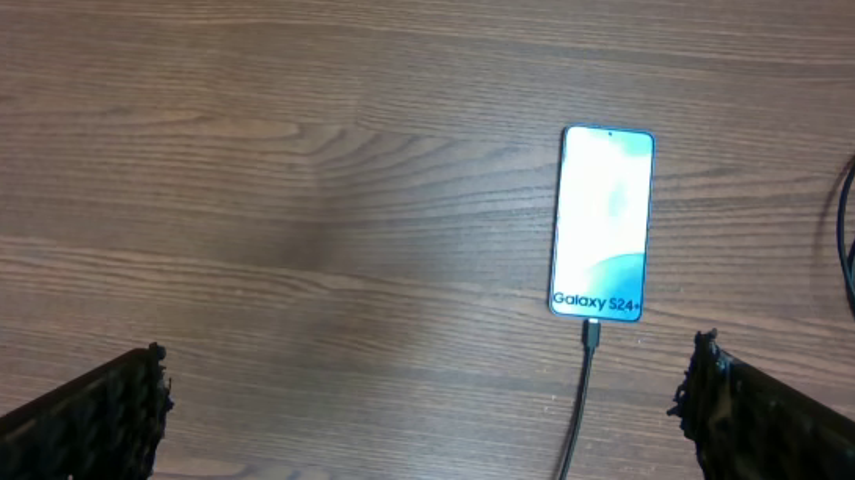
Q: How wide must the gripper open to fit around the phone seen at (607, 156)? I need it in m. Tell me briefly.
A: Edge to edge, the phone seen at (607, 156) spans 0.075 m.
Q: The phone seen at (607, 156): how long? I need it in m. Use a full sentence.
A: In the real world, the longest dimension of the phone seen at (607, 156) is about 0.155 m.
